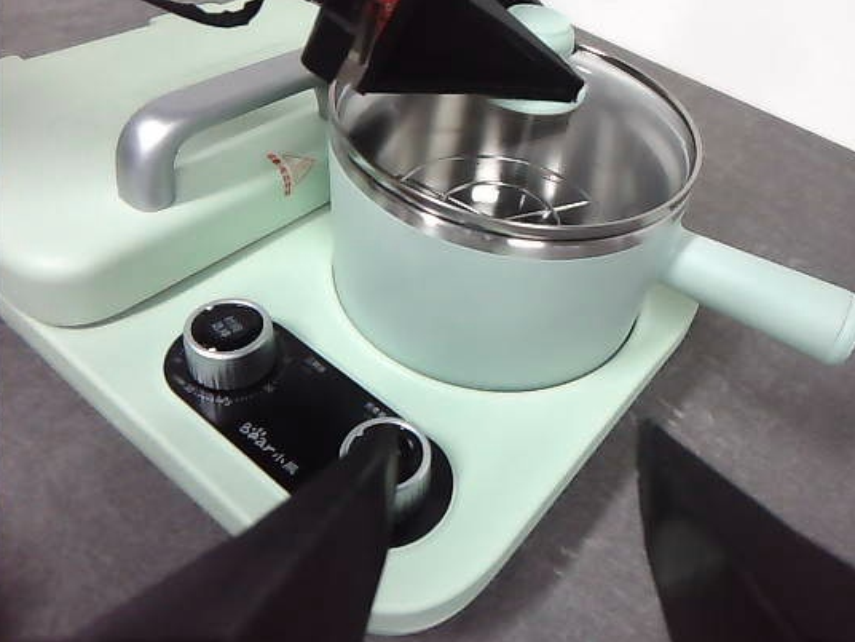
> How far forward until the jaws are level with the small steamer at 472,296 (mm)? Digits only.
146
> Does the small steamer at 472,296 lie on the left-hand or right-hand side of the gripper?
left
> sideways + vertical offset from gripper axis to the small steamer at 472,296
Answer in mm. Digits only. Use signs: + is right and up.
[-17, -33]
